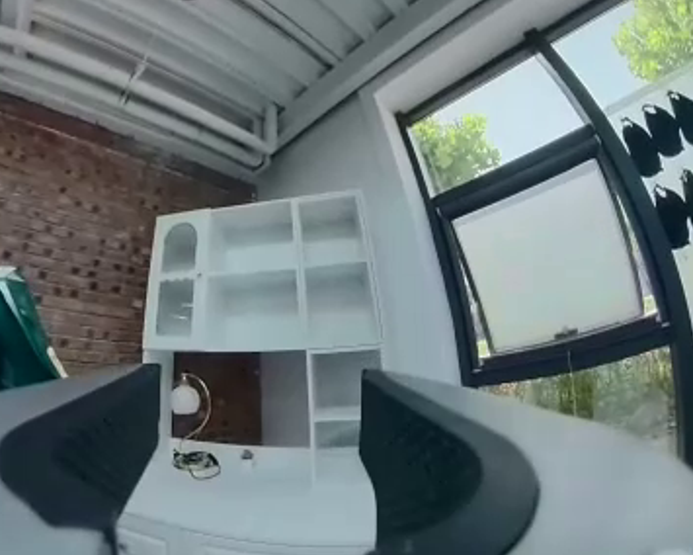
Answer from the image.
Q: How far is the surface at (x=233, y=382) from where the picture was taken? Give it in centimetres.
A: I'd say 163 cm.
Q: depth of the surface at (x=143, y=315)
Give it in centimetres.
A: Its depth is about 127 cm.
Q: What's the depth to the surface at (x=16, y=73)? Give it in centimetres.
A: Around 64 cm.
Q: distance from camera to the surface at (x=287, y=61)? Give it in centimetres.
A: Roughly 149 cm.
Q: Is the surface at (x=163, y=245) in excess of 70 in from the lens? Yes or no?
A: No.
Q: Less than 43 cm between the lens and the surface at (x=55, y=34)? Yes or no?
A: No.
